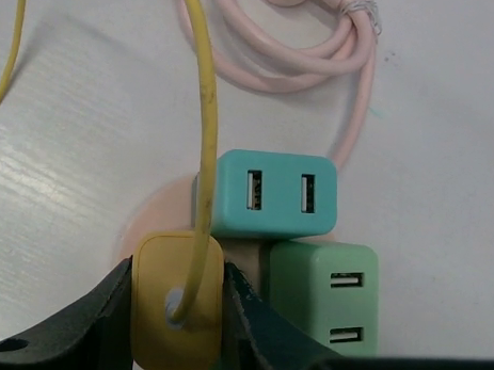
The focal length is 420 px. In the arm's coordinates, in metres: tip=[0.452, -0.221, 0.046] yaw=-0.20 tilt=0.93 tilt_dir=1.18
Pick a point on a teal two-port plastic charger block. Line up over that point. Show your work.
Teal two-port plastic charger block: pixel (271, 194)
Going straight down, the gripper lands at: (181, 270)
Gap right in the picture ≈ 0.028 m
Gap up in the picture ≈ 0.027 m
Picture right, in the arm's axes = (cos(yaw), sin(yaw)) = (cos(-0.20), sin(-0.20)) = (0.980, -0.199)
Picture up, in the arm's axes = (-sin(yaw), cos(yaw)) = (0.199, 0.980)
Move = gap right * picture right + gap up * picture up = 0.028 * (0.980, -0.199) + 0.027 * (0.199, 0.980) = (0.033, 0.021) m
Goal = tip + move = (0.452, -0.221) + (0.033, 0.021) = (0.485, -0.200) m
Length of the move = sqrt(0.033^2 + 0.021^2) = 0.039 m
Lined up to begin with (within 0.02 m)? 0.039 >= 0.02, so no
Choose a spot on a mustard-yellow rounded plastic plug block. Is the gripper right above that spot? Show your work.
Mustard-yellow rounded plastic plug block: pixel (168, 347)
Going straight down, the gripper lands at: (181, 270)
Gap right in the picture ≈ -0.008 m
Gap up in the picture ≈ -0.020 m
Picture right, in the arm's axes = (cos(yaw), sin(yaw)) = (cos(-0.20), sin(-0.20)) = (0.980, -0.199)
Picture up, in the arm's axes = (-sin(yaw), cos(yaw)) = (0.199, 0.980)
Move = gap right * picture right + gap up * picture up = -0.008 * (0.980, -0.199) + (-0.020) * (0.199, 0.980) = (-0.012, -0.018) m
Goal = tip + move = (0.452, -0.221) + (-0.012, -0.018) = (0.440, -0.239) m
Length of the move = sqrt((-0.012)^2 + (-0.018)^2) = 0.022 m
Lined up (within 0.02 m)? 0.022 >= 0.02, so no
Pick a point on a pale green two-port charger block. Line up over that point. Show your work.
Pale green two-port charger block: pixel (321, 285)
Going straight down, the gripper lands at: (181, 270)
Gap right in the picture ≈ 0.046 m
Gap up in the picture ≈ -0.004 m
Picture right, in the arm's axes = (cos(yaw), sin(yaw)) = (cos(-0.20), sin(-0.20)) = (0.980, -0.199)
Picture up, in the arm's axes = (-sin(yaw), cos(yaw)) = (0.199, 0.980)
Move = gap right * picture right + gap up * picture up = 0.046 * (0.980, -0.199) + (-0.004) * (0.199, 0.980) = (0.044, -0.013) m
Goal = tip + move = (0.452, -0.221) + (0.044, -0.013) = (0.496, -0.234) m
Length of the move = sqrt(0.044^2 + (-0.013)^2) = 0.046 m
Lined up to begin with (within 0.02 m)? 0.046 >= 0.02, so no
